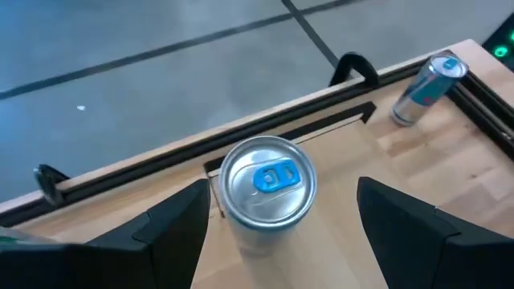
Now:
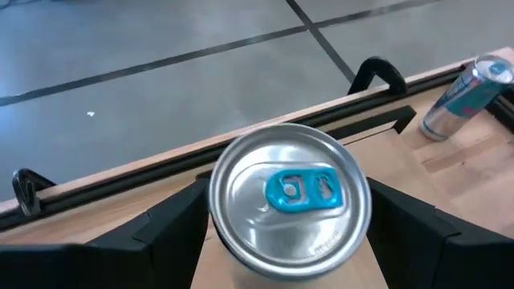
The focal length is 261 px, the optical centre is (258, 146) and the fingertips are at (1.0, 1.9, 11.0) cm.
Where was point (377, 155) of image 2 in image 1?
[347, 142]
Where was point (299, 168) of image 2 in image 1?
[272, 164]
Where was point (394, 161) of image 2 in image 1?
[361, 148]
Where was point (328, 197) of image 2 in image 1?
[291, 178]
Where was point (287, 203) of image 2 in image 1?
[268, 187]
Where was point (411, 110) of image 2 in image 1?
[373, 105]
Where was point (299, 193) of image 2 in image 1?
[274, 179]
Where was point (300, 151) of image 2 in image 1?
[274, 152]
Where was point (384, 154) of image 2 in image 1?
[353, 142]
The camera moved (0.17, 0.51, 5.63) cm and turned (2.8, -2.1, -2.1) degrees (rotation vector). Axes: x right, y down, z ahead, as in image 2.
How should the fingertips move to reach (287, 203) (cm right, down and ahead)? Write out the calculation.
Match in image 1: (268, 187)
Lens distortion: small, but the shift is too small to rely on once the turn is undone
Depth by eye ≈ 9.0 cm
Right of the camera = (x − centre x) × depth ÷ focal length = (287 − 258) × 9.0 ÷ 261 = 1.0 cm
Down from the camera = (y − centre y) × depth ÷ focal length = (203 − 146) × 9.0 ÷ 261 = 2.0 cm
From the fingertips = (right, down, depth) − fingertips = (1.0, 2.0, 9.0) − (1.0, 1.9, 11.0) = (0.0, 0.1, -2.0) cm
Is that point where the fingertips would close? yes
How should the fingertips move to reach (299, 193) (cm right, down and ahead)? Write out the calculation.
Match in image 1: (274, 179)
Lens distortion: small, but the shift is too small to rely on once the turn is undone
Depth by eye ≈ 9.2 cm
Right of the camera = (x − centre x) × depth ÷ focal length = (299 − 258) × 9.2 ÷ 261 = 1.4 cm
Down from the camera = (y − centre y) × depth ÷ focal length = (193 − 146) × 9.2 ÷ 261 = 1.7 cm
From the fingertips = (right, down, depth) − fingertips = (1.4, 1.7, 9.2) − (1.0, 1.9, 11.0) = (0.4, -0.2, -1.8) cm
Is that point where the fingertips would close? yes
